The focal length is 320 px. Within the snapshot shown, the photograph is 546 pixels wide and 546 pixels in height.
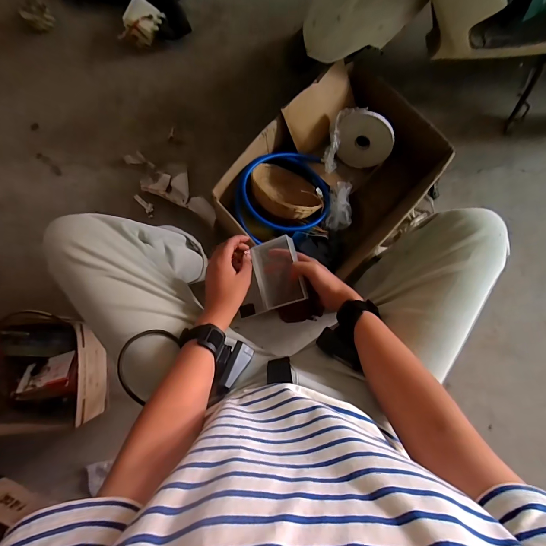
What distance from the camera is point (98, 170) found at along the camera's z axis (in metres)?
0.960

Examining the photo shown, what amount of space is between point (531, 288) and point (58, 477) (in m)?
1.388

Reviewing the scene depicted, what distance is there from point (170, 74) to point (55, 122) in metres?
0.377

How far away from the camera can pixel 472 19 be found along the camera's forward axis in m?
0.676

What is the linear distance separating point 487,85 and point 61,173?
1473 mm

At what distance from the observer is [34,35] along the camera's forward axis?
1039mm

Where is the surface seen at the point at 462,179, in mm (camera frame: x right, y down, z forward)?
(591, -292, 1001)

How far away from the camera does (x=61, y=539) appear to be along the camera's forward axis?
215mm

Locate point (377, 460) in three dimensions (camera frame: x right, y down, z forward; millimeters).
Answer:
(78, 140, 240)

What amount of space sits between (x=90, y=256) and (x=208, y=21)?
3.354 feet

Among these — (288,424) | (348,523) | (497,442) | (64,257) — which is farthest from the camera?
(497,442)

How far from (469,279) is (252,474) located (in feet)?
1.332

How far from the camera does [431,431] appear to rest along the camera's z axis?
0.332 metres

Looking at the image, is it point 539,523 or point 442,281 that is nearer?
point 539,523

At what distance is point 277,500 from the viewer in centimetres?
20.4

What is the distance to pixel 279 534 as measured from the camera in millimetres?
180

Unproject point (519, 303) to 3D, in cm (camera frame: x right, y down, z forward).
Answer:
(71.6, 9.0, 93.3)

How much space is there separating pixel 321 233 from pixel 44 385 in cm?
76.2

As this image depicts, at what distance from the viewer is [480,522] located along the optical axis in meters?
0.211

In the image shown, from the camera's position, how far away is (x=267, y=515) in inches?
7.52

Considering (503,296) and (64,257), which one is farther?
(503,296)

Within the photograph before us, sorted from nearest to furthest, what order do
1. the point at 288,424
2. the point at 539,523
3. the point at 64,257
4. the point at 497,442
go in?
the point at 539,523 < the point at 288,424 < the point at 64,257 < the point at 497,442

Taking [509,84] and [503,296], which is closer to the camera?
[503,296]
